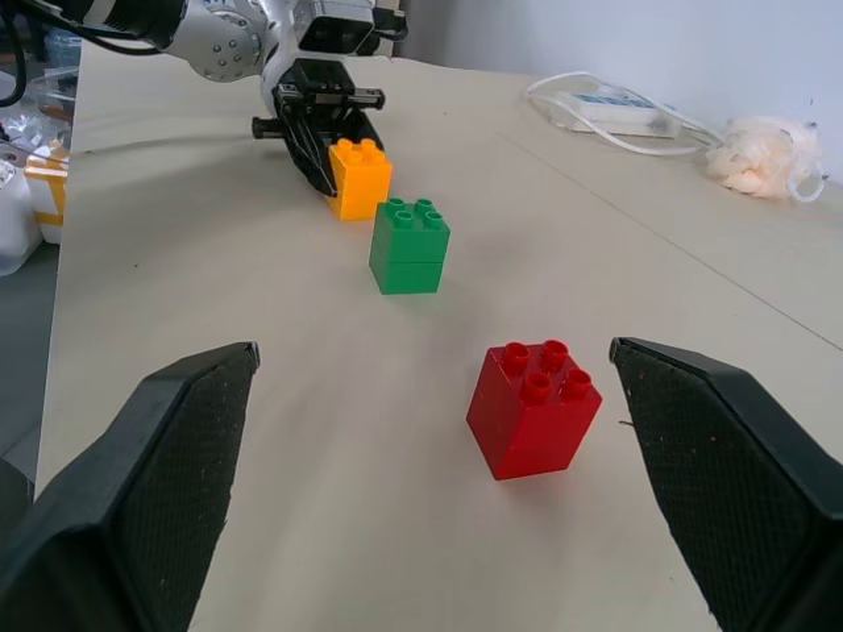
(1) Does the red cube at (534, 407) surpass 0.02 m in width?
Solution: yes
